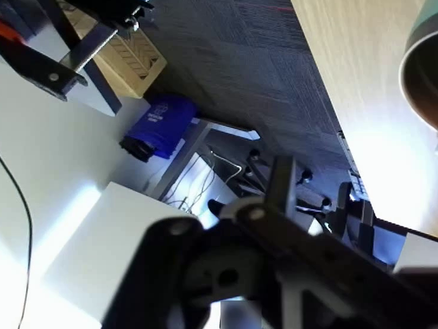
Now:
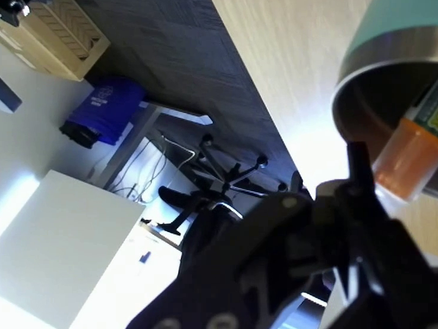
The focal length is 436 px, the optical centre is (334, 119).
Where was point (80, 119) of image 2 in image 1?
[138, 134]
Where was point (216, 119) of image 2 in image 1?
[263, 135]
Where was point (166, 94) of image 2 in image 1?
[217, 110]
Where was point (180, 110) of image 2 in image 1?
[229, 126]
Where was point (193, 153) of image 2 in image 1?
[240, 168]
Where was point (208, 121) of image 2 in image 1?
[256, 136]
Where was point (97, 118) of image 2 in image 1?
[153, 133]
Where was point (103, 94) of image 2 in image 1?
[159, 110]
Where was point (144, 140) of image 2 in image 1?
[195, 155]
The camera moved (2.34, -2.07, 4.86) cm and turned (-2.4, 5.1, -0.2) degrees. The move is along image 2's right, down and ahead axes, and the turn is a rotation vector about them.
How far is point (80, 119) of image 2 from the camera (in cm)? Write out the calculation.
Match in image 1: (138, 134)
Lens distortion: small
With the camera's turn undone = (138, 134) rotated by (2.4, -5.1, 0.2) degrees = (89, 115)
Disparity in x = 89 - 80 = 9 px, too small to triangulate
Depth by eye: about 230.4 cm
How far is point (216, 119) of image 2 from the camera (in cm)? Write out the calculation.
Match in image 1: (263, 135)
Lens distortion: small
With the camera's turn undone = (263, 135) rotated by (2.4, -5.1, 0.2) degrees = (222, 117)
Disparity in x = 222 - 216 = 6 px, too small to triangulate
Depth by eye: about 246.4 cm
